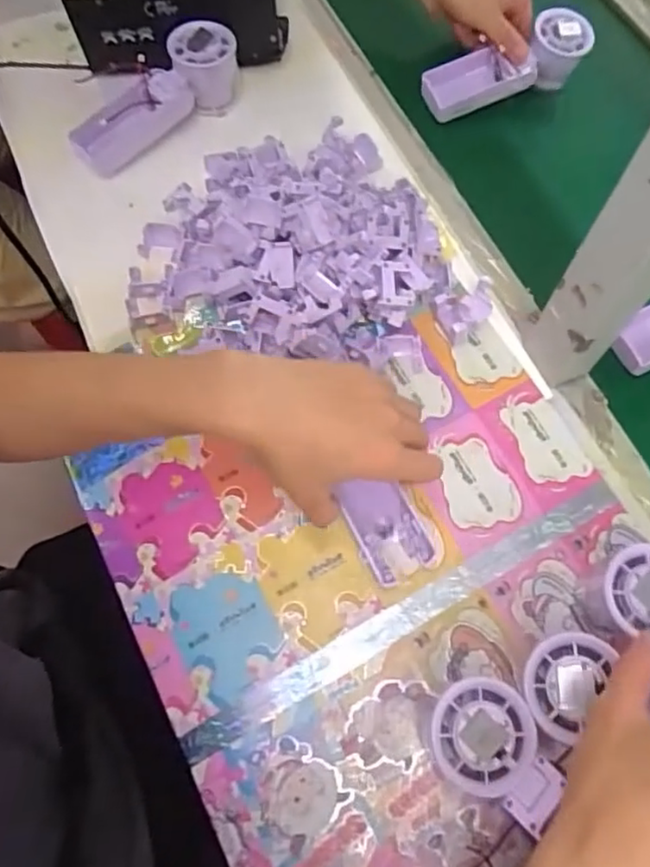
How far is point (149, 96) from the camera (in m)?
0.531
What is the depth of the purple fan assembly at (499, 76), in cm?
61.4
